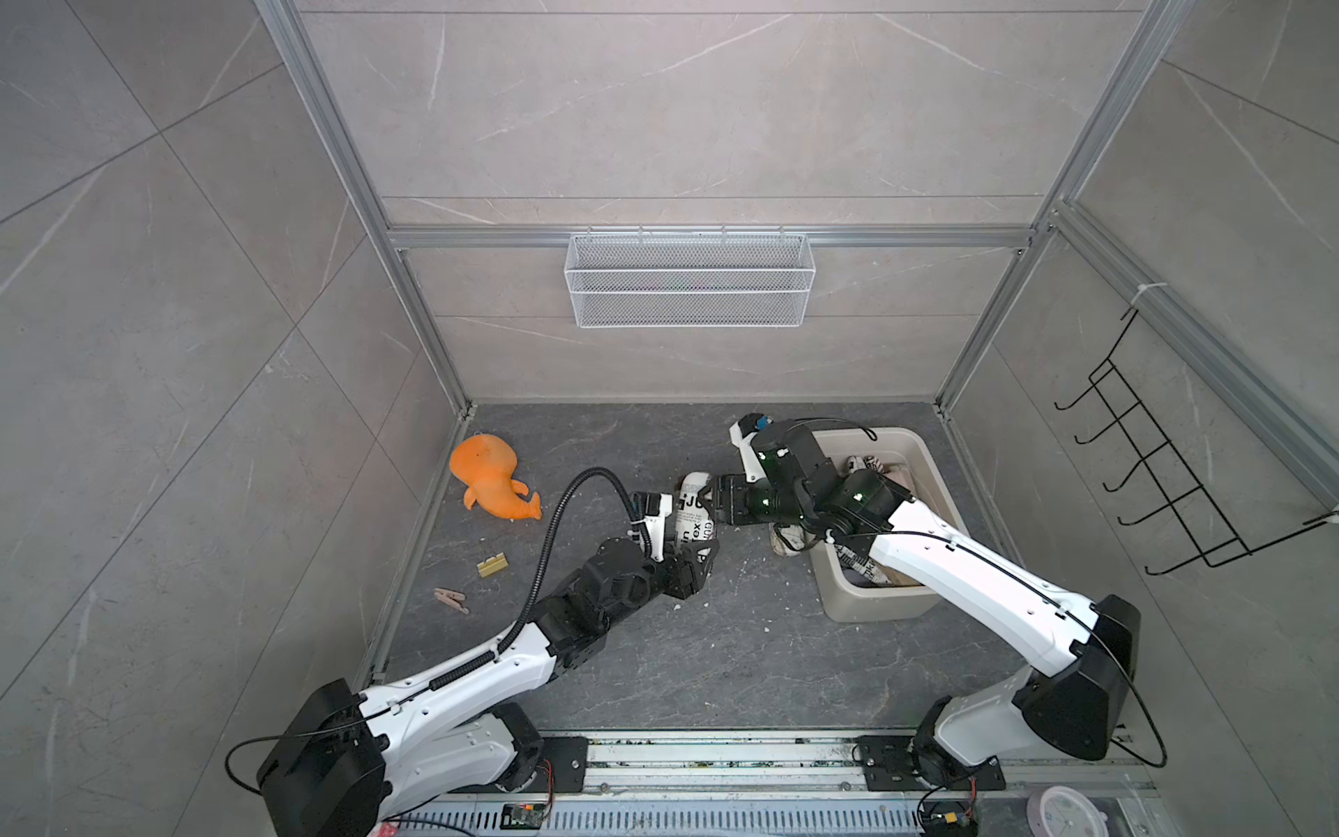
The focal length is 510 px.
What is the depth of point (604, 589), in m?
0.574
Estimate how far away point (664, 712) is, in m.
0.800
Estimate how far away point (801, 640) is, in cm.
87.3
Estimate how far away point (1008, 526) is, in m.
1.071
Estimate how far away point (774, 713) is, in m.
0.802
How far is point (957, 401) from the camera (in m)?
1.248
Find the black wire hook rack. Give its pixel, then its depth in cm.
(1133, 411), 73.6 cm
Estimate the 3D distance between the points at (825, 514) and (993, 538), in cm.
69.4
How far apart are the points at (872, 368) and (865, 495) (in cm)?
75.0
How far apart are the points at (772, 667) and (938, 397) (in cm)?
81.5
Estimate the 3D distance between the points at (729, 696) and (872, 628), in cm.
27.9
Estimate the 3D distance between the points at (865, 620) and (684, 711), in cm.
35.2
